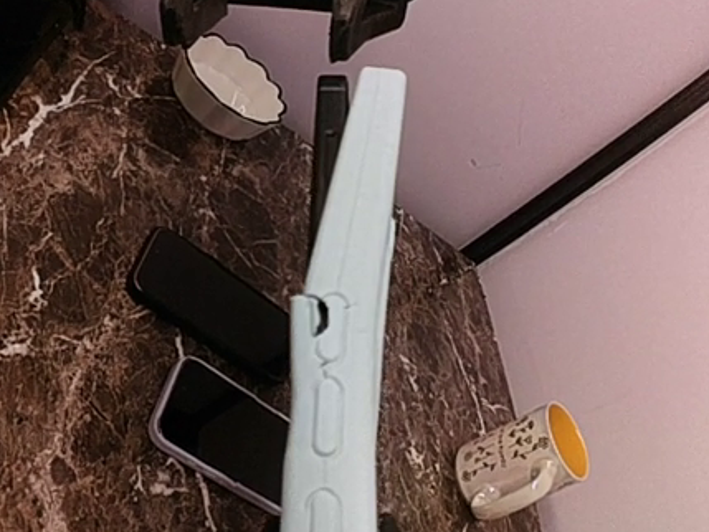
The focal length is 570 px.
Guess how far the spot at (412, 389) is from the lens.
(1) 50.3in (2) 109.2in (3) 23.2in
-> 3
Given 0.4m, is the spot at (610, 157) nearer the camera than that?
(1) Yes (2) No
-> 2
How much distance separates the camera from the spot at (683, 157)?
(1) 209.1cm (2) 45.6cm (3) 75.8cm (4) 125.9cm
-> 3
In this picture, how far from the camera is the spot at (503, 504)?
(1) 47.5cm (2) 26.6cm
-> 1
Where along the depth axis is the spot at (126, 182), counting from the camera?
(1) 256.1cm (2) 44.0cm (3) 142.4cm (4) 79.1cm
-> 2
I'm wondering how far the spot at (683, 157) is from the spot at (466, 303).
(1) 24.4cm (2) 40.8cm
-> 2
